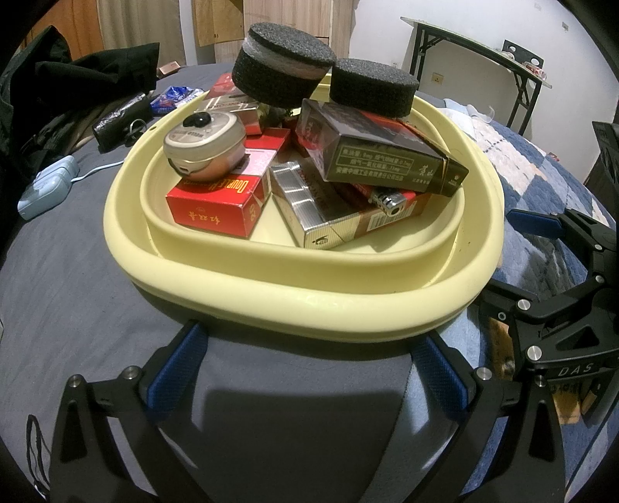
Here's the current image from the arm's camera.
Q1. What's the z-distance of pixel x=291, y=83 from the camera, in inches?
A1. around 4.9 in

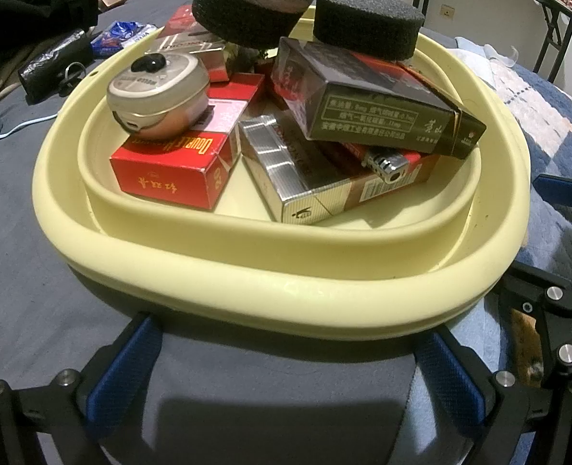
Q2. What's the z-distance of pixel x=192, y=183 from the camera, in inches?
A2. around 4.5 in

